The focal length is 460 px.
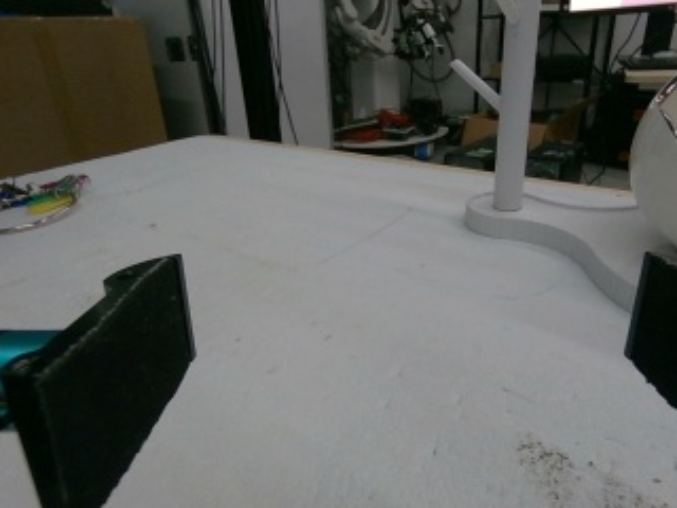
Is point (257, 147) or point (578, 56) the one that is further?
point (578, 56)

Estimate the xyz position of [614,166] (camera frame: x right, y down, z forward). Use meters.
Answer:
(1.606, -0.511, 2.589)

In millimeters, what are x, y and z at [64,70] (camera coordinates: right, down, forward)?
(-987, -661, 1693)

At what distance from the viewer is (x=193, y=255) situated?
32.2 cm

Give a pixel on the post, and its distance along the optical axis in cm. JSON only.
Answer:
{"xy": [521, 104], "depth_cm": 29.0}

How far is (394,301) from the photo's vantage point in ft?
0.813

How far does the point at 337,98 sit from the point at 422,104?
2.188ft

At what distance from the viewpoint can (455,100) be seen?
3289mm

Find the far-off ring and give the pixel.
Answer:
(17,202)

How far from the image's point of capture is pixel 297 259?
0.998 feet

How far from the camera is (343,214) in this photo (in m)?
0.370

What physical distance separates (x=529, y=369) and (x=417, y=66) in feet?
11.306

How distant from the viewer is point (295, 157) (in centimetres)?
55.7

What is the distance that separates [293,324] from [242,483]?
0.091 meters

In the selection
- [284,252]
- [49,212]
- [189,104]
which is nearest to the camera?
[284,252]

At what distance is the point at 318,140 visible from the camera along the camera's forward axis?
2743 mm

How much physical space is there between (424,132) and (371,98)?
426 millimetres

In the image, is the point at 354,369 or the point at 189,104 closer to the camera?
the point at 354,369

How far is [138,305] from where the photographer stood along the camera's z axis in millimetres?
75
